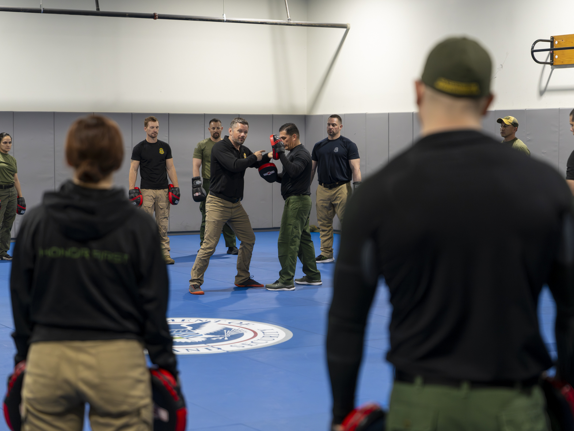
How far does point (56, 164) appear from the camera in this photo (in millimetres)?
14847

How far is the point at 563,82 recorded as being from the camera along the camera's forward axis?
1160 cm

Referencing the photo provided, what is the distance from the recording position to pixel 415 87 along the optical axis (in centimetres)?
188

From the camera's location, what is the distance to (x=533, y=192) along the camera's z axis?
1.72 m

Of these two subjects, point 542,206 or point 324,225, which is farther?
point 324,225

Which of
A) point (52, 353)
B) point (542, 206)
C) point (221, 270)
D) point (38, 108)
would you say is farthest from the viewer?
point (38, 108)

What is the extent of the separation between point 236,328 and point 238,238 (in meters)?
2.21

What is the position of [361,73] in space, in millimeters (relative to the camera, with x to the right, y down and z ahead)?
(1696, -3205, 15781)

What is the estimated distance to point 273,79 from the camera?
55.3ft

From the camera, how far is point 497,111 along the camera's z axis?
42.3 ft

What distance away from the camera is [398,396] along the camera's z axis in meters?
1.77

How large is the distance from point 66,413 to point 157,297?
20.4 inches

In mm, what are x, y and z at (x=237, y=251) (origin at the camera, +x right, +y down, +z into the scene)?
(-922, 675, 12988)

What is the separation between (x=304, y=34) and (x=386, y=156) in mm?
4054

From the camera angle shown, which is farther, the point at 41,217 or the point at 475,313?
the point at 41,217

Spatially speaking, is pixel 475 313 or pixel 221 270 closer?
pixel 475 313

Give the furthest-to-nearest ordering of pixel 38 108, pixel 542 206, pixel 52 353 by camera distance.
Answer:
1. pixel 38 108
2. pixel 52 353
3. pixel 542 206

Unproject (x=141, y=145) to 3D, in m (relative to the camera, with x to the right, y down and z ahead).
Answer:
(-2.34, -1.13, 11.31)

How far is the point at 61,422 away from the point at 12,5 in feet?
44.5

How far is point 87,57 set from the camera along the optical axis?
14.9 metres

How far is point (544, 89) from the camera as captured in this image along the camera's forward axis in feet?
39.2

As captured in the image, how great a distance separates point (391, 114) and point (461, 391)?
45.0ft

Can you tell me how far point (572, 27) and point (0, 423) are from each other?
1051cm
